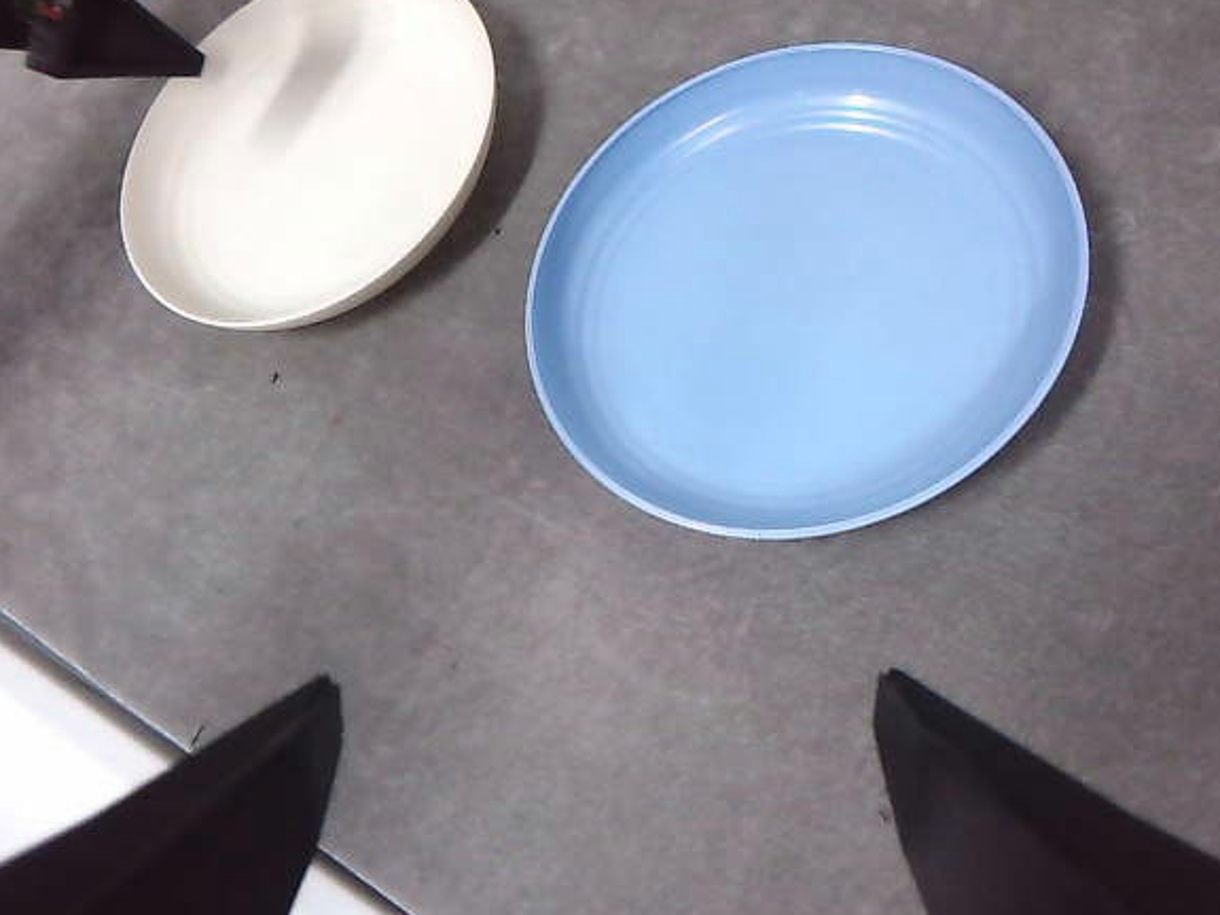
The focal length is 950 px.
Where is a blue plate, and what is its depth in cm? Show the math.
Pixel: (814, 289)
Endpoints: (537, 389), (1077, 193)
Size in pixels = √((1077 - 537)² + (389 - 193)²) = 574 px
Real size ≈ 19.8 cm
Distance = focal length · real size / size in pixels = 950 · 19.8 / 574 = 32.8 cm
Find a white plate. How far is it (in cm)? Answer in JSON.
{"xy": [318, 149], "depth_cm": 46.5}
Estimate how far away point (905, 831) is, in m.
0.113
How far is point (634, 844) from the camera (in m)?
0.321
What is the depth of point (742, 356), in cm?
36.3
